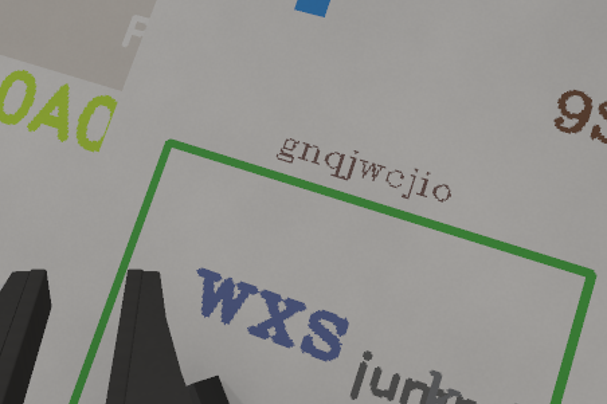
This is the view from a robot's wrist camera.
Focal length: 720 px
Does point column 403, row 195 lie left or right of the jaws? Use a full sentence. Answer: To line up with point column 403, row 195, the gripper must shift right.
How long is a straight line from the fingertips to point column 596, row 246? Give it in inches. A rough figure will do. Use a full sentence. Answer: The separation between the fingertips and point column 596, row 246 measures 5 inches.
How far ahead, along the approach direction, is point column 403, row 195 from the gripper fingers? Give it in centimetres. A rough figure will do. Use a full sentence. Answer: Only counting the approach direction, point column 403, row 195 is forward of the fingertip plane by 8 centimetres.
